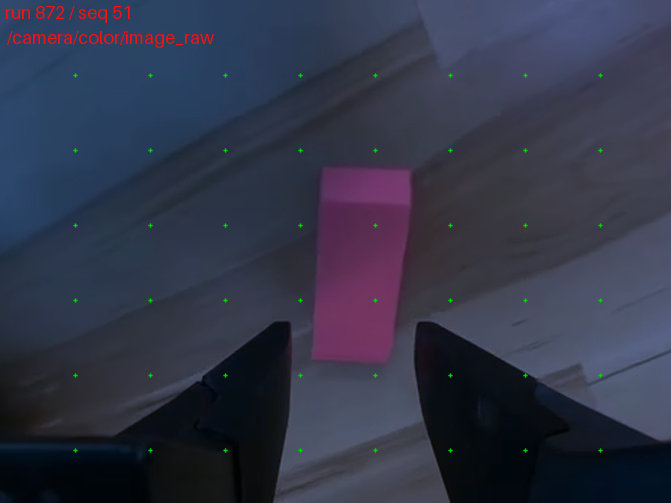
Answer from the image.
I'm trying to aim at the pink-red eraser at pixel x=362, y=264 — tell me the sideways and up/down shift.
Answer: I'd say 1 millimeter to the right and 16 millimeters up.
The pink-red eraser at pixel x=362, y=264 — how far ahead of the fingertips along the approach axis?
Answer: Roughly 12 millimeters ahead of the tips.
